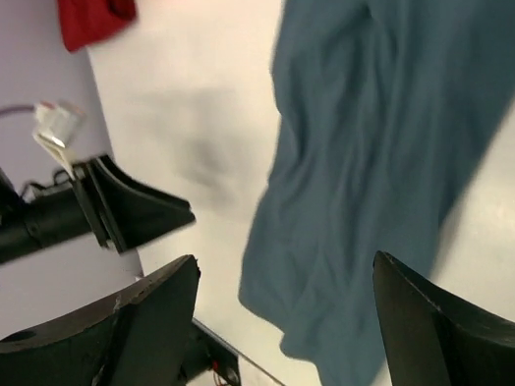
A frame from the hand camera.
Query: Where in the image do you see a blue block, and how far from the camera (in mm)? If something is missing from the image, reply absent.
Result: absent
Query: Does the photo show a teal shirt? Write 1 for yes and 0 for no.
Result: 1
